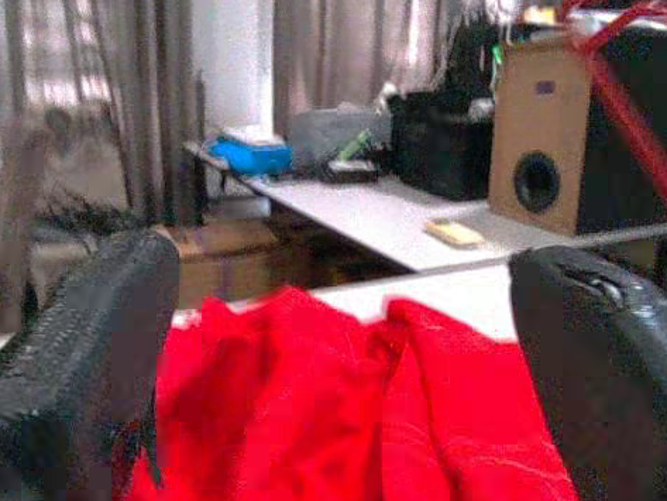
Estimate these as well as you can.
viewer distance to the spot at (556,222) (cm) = 101.7
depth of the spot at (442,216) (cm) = 112.0
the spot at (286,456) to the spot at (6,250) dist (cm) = 113.7
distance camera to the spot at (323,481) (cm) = 24.1
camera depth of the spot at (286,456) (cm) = 24.7
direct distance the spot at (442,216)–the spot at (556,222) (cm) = 20.5
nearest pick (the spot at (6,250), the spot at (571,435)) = spot at (571,435)
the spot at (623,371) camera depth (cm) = 7.0
